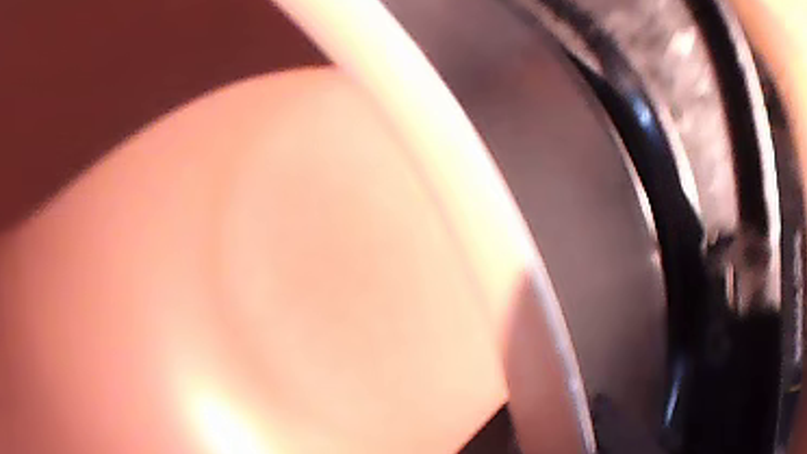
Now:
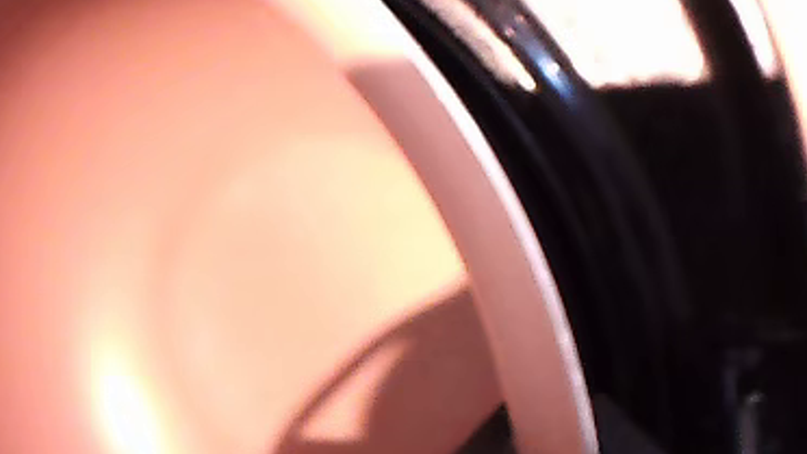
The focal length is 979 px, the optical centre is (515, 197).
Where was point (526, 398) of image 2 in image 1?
moved
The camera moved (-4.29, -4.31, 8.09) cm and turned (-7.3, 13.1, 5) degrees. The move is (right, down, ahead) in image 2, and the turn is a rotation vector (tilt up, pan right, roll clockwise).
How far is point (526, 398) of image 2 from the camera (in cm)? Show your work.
Same point in image 1: it moved, so can't triangulate
Depth by eye ≈ 10.8 cm
